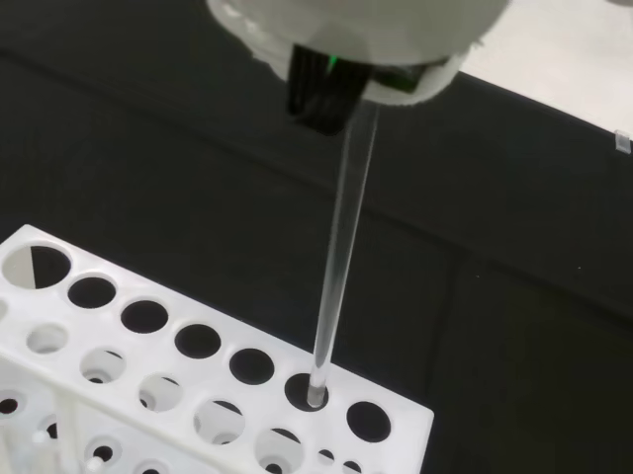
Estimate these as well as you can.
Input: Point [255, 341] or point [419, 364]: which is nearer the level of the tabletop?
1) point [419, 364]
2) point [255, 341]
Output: 1)
